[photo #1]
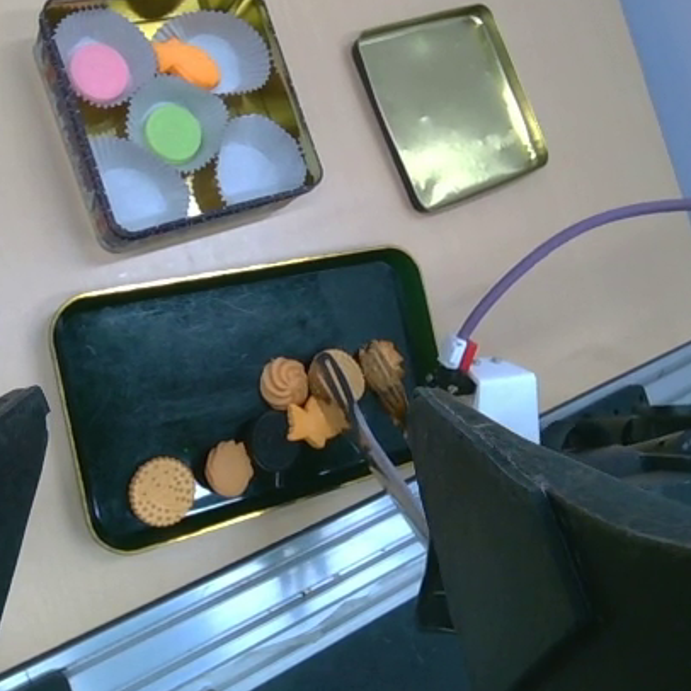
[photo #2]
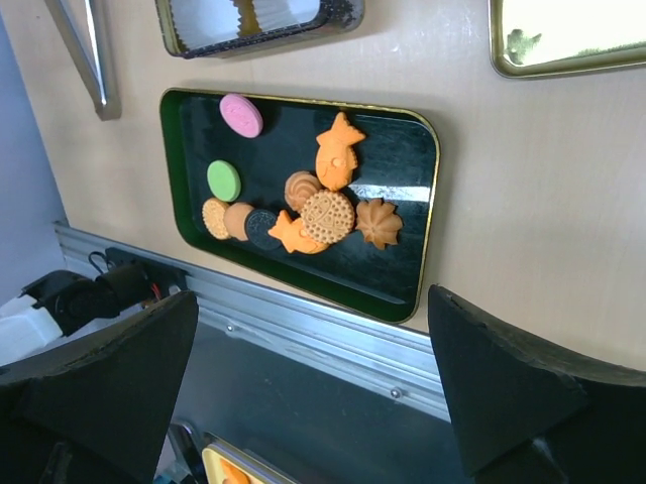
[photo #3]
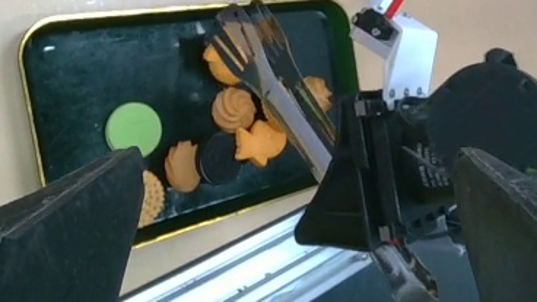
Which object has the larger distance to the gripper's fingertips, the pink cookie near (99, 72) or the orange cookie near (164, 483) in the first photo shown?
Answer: pink cookie
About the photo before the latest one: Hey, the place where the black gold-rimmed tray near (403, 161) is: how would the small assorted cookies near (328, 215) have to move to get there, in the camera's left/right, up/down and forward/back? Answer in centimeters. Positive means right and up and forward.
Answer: [+5.8, +3.9, -3.7]
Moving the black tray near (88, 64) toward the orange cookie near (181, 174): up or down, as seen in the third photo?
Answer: down
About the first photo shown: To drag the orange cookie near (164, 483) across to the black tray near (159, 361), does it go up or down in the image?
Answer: up
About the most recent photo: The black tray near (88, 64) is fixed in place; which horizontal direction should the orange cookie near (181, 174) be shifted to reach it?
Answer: left
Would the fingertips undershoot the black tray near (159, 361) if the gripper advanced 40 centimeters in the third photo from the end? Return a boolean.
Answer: false
